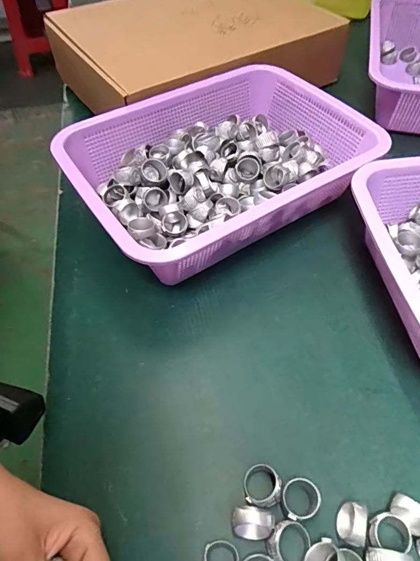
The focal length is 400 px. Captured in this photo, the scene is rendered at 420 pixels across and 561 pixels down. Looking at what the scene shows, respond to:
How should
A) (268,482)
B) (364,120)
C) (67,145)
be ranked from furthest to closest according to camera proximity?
(364,120), (67,145), (268,482)

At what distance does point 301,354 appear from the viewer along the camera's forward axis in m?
0.35

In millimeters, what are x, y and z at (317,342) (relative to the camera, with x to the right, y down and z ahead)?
(98, 56, 361)

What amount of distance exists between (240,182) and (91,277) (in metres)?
0.19

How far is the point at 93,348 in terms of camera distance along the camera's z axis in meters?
0.35

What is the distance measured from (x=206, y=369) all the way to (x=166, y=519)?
0.12 metres

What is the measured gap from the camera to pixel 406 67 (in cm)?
64.2

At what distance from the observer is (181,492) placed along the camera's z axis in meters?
0.29

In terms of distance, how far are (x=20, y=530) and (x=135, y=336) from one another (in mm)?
177

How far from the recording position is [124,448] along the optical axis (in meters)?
0.30

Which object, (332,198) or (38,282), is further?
(38,282)

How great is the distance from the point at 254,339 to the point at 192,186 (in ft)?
0.54

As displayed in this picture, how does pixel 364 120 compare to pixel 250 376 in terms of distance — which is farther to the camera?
pixel 364 120

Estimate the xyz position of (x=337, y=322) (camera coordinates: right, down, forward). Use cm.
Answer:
(11.9, 3.9, 37.5)

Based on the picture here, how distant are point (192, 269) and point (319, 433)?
178 millimetres

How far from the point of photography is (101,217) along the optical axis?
1.112 feet

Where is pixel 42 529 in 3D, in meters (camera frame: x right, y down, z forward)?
(-0.090, 0.133, 0.214)

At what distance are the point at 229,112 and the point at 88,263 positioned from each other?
0.26 meters

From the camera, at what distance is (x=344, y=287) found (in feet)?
1.31

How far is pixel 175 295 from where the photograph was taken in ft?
1.27

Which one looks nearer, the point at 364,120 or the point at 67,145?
the point at 67,145

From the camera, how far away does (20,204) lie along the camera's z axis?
1.46 m

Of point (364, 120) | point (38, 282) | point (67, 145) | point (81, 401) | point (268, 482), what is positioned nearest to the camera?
point (268, 482)
